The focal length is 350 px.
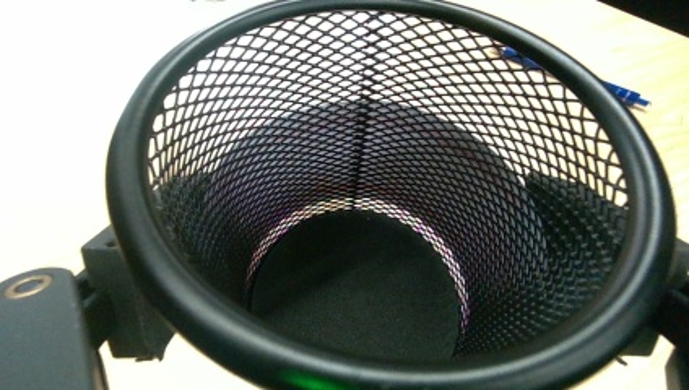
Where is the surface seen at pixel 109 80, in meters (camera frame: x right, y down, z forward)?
(-0.200, -0.098, 0.298)

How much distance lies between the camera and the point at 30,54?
0.318 meters

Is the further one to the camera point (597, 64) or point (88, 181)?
point (597, 64)

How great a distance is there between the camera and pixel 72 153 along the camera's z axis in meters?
0.243

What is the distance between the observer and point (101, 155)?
0.243 m

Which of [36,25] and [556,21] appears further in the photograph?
[556,21]

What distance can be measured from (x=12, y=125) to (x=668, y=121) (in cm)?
52.0

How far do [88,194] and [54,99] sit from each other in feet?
0.386

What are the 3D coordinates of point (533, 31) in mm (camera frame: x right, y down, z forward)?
(210, -182, 388)

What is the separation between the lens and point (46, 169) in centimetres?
23.2

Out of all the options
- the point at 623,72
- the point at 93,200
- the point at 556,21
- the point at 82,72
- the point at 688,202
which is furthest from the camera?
the point at 556,21

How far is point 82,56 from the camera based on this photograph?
320 millimetres

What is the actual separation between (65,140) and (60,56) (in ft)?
0.414

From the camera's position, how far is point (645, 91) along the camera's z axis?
1.056 feet

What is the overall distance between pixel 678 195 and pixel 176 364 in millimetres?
328

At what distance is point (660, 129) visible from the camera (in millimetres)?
288

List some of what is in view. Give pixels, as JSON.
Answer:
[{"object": "black mesh cup", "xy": [382, 203]}]

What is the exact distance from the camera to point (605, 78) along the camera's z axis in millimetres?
333
